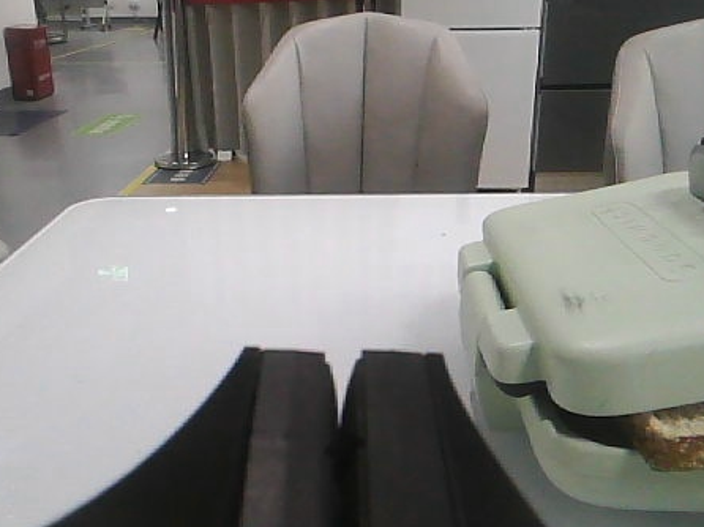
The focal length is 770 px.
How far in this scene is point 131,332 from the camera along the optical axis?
60.8 centimetres

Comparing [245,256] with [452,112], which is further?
[452,112]

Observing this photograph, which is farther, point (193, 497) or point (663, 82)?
point (663, 82)

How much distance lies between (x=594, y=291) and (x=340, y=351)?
0.226 meters

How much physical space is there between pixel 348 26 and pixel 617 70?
55.7 cm

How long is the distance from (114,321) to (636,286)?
41.0 cm

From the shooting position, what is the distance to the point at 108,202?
933mm

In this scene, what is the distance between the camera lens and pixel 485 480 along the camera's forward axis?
0.086m

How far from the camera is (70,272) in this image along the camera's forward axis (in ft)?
2.377

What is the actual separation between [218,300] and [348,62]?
103.7cm

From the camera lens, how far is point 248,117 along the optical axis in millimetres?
1516

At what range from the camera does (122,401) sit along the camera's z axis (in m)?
0.512

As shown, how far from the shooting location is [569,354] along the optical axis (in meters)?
0.352

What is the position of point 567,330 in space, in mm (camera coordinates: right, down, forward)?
(101, 31, 367)

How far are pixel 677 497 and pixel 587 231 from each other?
176mm

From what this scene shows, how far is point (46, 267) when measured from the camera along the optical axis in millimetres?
738

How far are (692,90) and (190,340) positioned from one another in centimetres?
109.7

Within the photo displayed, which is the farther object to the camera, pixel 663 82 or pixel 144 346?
pixel 663 82

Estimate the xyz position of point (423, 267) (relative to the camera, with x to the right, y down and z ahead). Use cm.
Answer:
(6.8, 0.4, 72.8)

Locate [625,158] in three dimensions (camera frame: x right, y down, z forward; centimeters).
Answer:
(44.3, -17.0, 125.5)

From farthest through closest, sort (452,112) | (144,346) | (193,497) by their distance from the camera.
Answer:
(452,112) → (144,346) → (193,497)

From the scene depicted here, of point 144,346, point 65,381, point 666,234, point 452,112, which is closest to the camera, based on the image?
point 666,234

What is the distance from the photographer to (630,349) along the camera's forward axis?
0.344m
